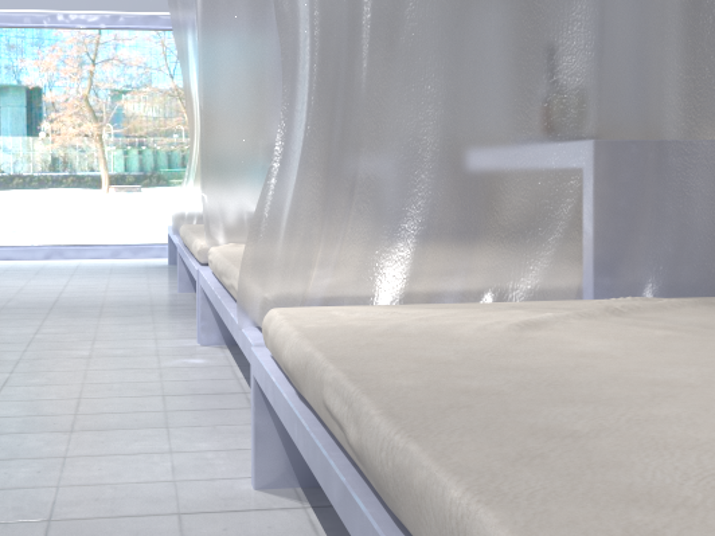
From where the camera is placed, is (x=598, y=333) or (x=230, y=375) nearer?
(x=598, y=333)

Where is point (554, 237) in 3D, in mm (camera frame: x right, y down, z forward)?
(443, -70, 2688)

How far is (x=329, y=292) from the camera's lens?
264 cm

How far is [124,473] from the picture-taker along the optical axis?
8.85 ft

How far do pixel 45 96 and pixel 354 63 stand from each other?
29.8 ft

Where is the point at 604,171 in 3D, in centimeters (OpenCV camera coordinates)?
(55, -22, 267)

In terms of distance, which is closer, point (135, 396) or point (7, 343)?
point (135, 396)

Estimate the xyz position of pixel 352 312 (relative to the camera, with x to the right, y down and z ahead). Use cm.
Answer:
(-1, 8, 229)

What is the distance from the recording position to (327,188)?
8.44 feet

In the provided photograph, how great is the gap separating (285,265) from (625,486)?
1617 millimetres

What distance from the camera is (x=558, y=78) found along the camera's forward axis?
8.76ft

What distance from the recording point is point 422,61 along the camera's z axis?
103 inches

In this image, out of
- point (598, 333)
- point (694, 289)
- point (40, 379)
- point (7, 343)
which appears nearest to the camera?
point (598, 333)

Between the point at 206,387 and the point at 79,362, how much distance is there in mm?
744

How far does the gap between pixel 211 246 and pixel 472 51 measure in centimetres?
228

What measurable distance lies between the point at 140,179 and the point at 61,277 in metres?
3.50

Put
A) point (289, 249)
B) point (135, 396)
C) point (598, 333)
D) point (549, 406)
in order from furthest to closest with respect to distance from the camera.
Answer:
point (135, 396) > point (289, 249) > point (598, 333) > point (549, 406)

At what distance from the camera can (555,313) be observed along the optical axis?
2.15 meters

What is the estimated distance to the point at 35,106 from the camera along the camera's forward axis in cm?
1112

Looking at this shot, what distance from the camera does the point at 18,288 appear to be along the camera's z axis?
720 cm

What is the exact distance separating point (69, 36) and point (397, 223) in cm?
919

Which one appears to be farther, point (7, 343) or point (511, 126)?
point (7, 343)

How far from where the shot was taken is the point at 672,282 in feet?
9.06
